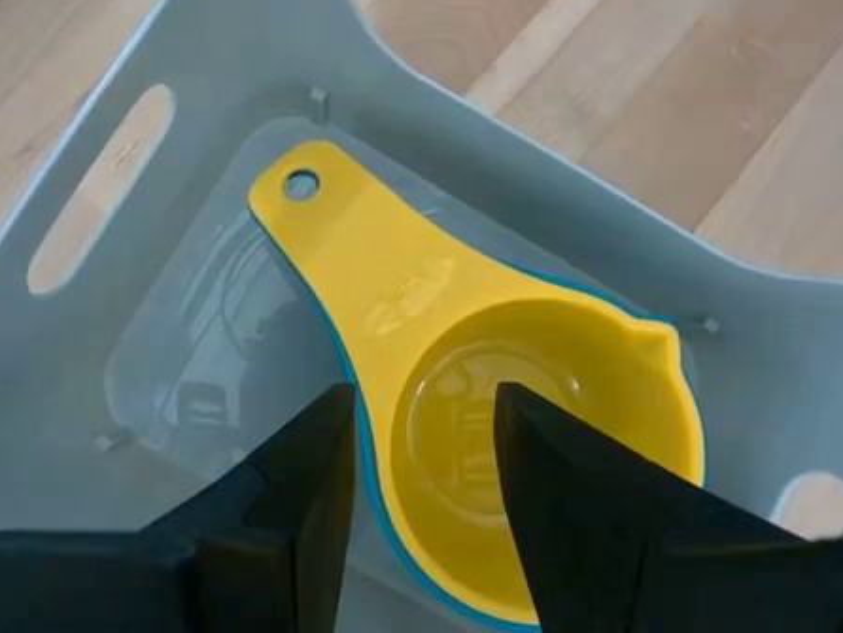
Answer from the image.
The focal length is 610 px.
Q: Turning the camera which way, left or right, would fail to move the grey basket at (x=148, y=350) toward the centre of the frame?
A: Right
Q: To find the grey basket at (x=148, y=350) in a copy of this photo rotated 180 degrees, should you look on the left or right?
A: Right
